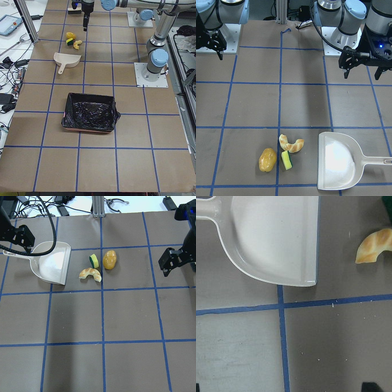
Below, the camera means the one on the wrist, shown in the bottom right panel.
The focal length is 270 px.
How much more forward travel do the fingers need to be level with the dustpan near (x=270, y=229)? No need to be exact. 34 cm
